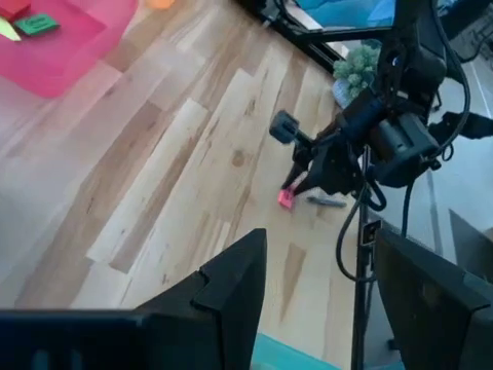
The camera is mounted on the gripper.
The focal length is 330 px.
The pink plastic bin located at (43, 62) sideways from the fingers: how far? Tell me briefly. Answer: 0.274 metres left.
vertical offset, wrist-cam image, gripper line to the pink plastic bin
Tell me briefly. Answer: Just 0.062 metres up.
how far forward must the claw go to be level with the pink plastic bin
Tell me briefly. Answer: About 0.270 metres along the axis.
